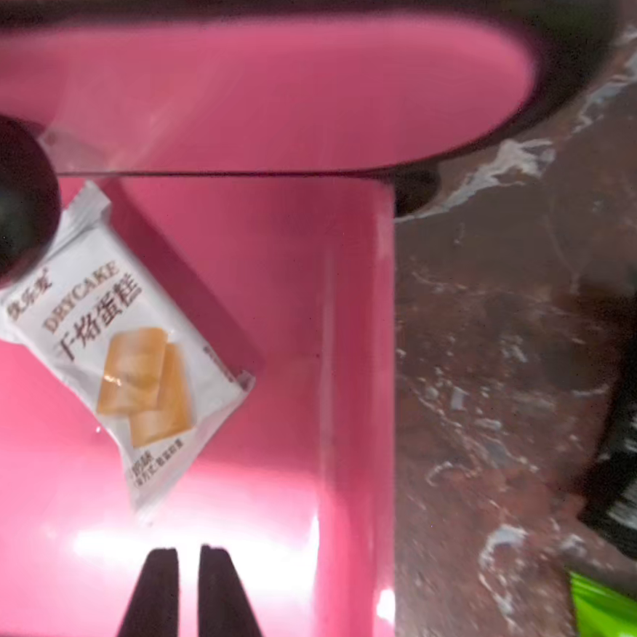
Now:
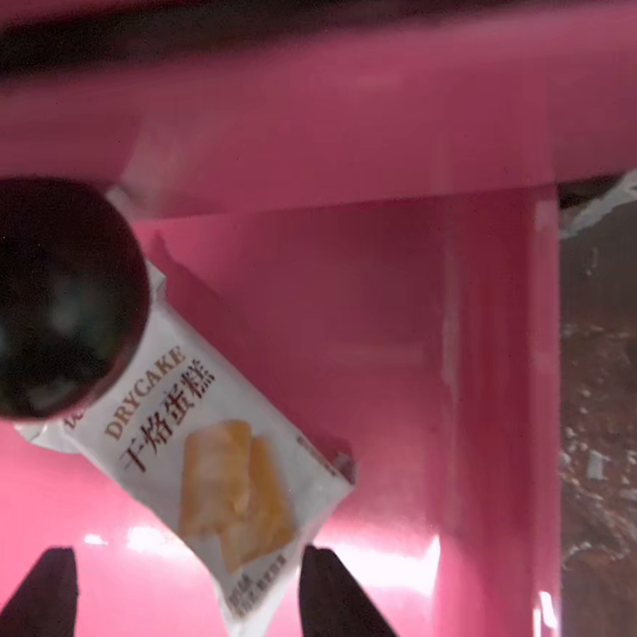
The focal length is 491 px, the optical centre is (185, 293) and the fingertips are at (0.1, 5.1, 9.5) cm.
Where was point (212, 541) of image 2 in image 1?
[123, 422]
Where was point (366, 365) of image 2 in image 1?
[267, 299]
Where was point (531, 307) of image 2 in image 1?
[378, 254]
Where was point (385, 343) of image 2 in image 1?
[283, 284]
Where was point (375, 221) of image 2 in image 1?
[283, 187]
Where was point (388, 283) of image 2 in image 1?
[289, 236]
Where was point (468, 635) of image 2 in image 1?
[338, 526]
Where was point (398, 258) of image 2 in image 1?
[296, 220]
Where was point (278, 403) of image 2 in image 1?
[193, 327]
